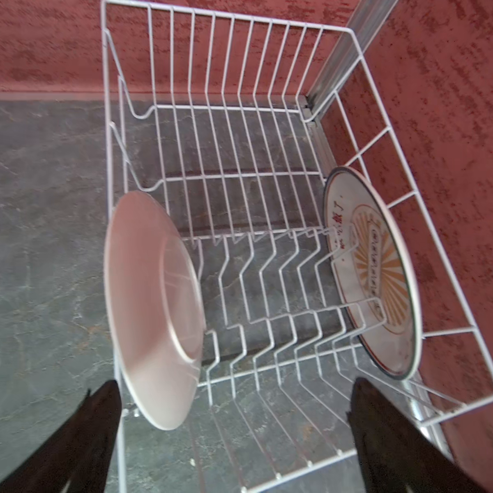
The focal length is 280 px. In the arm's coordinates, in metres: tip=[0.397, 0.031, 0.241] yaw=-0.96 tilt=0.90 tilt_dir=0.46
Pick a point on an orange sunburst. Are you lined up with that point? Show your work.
Orange sunburst: at (375, 274)
Going straight down, the gripper lands at: (196, 383)
Gap right in the picture ≈ 0.182 m
Gap up in the picture ≈ 0.094 m
Picture right, in the arm's axes = (cos(yaw), sin(yaw)) = (cos(-0.96), sin(-0.96)) = (0.574, -0.819)
Picture up, in the arm's axes = (-sin(yaw), cos(yaw)) = (0.819, 0.574)
Move = gap right × picture right + gap up × picture up = 0.182 × (0.574, -0.819) + 0.094 × (0.819, 0.574) = (0.181, -0.095) m
Target = tip + move = (0.397, 0.031) + (0.181, -0.095) = (0.578, -0.064) m
Length of the move = √(0.181² + (-0.095)²) = 0.204 m
Lined up (within 0.02 m)? 0.204 ≥ 0.02, so no
